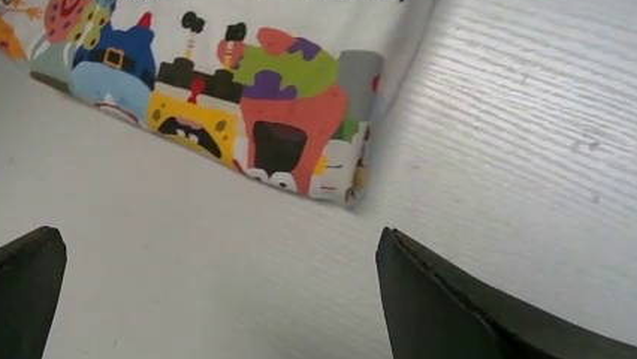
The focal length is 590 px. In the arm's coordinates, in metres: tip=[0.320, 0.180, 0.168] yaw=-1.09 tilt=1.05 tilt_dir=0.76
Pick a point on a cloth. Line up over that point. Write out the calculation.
Cloth: pixel (235, 5)
Spot straight below the gripper: (367, 241)
Offset right in the picture: about -0.060 m
Offset up in the picture: about 0.119 m
Picture right, in the arm's axes = (cos(yaw), sin(yaw)) = (cos(-1.09), sin(-1.09)) = (0.462, -0.887)
Picture up, in the arm's axes = (-sin(yaw), cos(yaw)) = (0.887, 0.462)
Move = offset right * picture right + offset up * picture up = -0.060 * (0.462, -0.887) + 0.119 * (0.887, 0.462) = (0.078, 0.108) m
New position = tip + move = (0.320, 0.180) + (0.078, 0.108) = (0.398, 0.288) m
Length of the move = sqrt(0.078^2 + 0.108^2) = 0.133 m
Lined up to begin with (within 0.02 m)? 0.133 >= 0.02, so no
